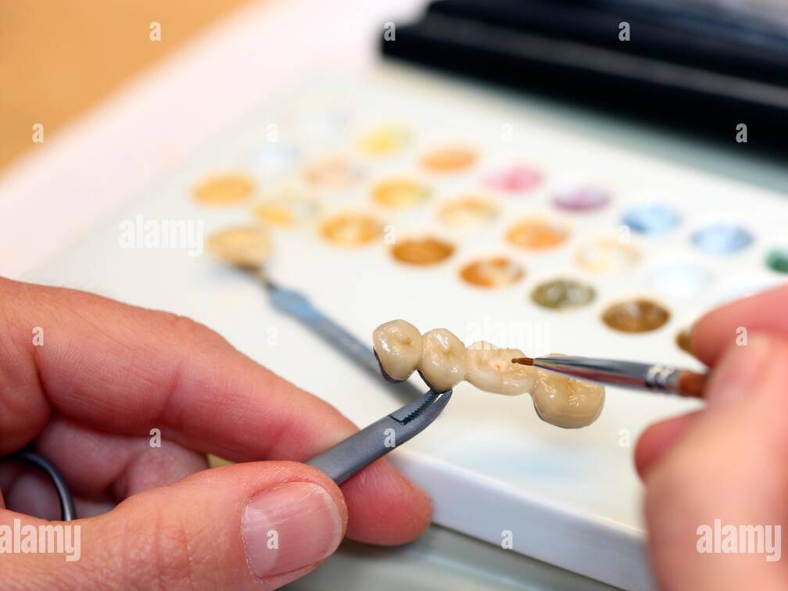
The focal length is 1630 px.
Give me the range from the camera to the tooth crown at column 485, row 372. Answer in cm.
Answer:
25.0 cm
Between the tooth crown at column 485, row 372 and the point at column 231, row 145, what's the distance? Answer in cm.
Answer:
11.9 cm
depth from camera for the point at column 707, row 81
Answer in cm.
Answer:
34.4 cm
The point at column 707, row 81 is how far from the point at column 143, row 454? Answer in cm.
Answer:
14.7 cm
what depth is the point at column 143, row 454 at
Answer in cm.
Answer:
27.1 cm
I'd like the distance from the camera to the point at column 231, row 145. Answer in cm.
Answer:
34.4 cm
